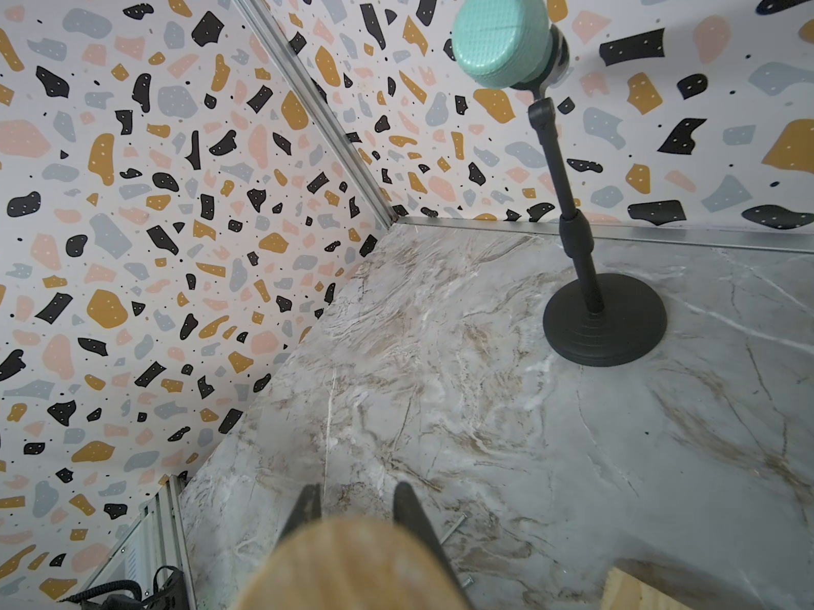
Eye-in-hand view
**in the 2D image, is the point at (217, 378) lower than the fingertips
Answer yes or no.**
No.

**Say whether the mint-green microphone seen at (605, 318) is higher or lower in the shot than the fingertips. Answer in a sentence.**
In the shot, the mint-green microphone seen at (605, 318) appears higher than the fingertips.

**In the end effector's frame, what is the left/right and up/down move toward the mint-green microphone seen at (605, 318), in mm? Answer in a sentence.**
To center the mint-green microphone seen at (605, 318) on the tool axis, the gripper moves 270mm right and 94mm down.

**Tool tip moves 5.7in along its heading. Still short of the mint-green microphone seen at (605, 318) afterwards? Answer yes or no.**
yes

